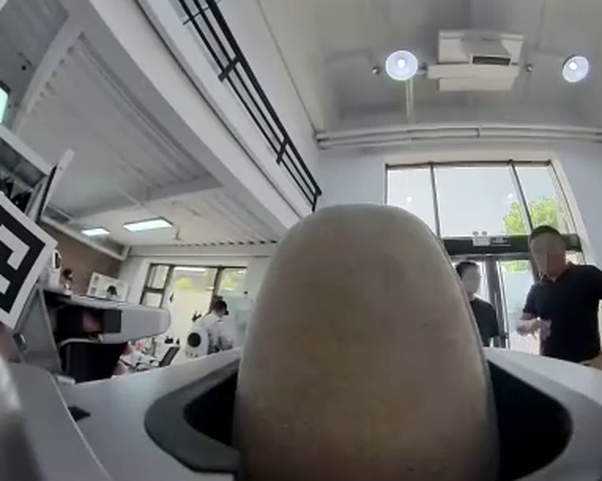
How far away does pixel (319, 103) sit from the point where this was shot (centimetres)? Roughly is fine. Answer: 408 cm
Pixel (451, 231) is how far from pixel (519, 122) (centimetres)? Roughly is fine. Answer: 269 cm
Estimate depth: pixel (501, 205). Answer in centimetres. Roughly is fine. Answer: 313 cm
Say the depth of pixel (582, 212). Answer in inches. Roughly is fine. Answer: 84 in
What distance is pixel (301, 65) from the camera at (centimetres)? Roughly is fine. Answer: 348 cm
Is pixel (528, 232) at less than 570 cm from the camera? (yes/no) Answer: yes
